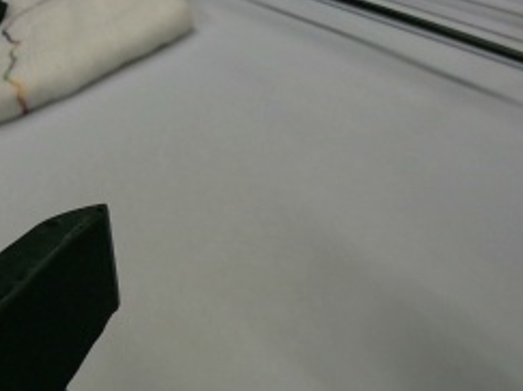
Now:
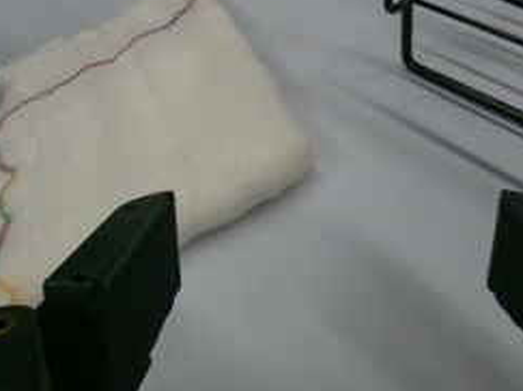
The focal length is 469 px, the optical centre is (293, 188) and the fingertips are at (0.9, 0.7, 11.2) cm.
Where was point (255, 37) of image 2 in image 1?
out of view
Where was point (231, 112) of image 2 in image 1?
out of view
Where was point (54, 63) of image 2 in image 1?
out of view
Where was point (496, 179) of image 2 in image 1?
[318, 29]
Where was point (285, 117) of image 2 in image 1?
out of view
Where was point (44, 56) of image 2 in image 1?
out of view
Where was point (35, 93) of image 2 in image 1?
[31, 5]
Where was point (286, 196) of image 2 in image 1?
[178, 42]
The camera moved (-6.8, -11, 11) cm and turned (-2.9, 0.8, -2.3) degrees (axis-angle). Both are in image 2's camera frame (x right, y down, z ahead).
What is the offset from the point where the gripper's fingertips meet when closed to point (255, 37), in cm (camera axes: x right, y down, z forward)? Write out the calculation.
Same point in image 1: out of view, so can't triangulate
Estimated depth ≈ 22.6 cm
Right of the camera = (x − centre x) × depth ÷ focal length = (255 − 293) × 22.6 ÷ 469 = -1.8 cm
Down from the camera = (y − centre y) × depth ÷ focal length = (37 − 188) × 22.6 ÷ 469 = -7.3 cm
Offset = (right, down, depth) − fingertips = (-1.8, -7.3, 22.6) − (0.9, 0.7, 11.2) = (-2.7, -8.0, 11.4) cm
Is that point where the fingertips would close? no
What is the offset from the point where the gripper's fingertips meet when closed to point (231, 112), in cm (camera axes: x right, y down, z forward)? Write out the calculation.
Same point in image 1: out of view, so can't triangulate
Estimated depth ≈ 17.8 cm
Right of the camera = (x − centre x) × depth ÷ focal length = (231 − 293) × 17.8 ÷ 469 = -2.4 cm
Down from the camera = (y − centre y) × depth ÷ focal length = (112 − 188) × 17.8 ÷ 469 = -2.9 cm
Offset = (right, down, depth) − fingertips = (-2.4, -2.9, 17.8) − (0.9, 0.7, 11.2) = (-3.3, -3.6, 6.6) cm
Is that point where the fingertips would close? no
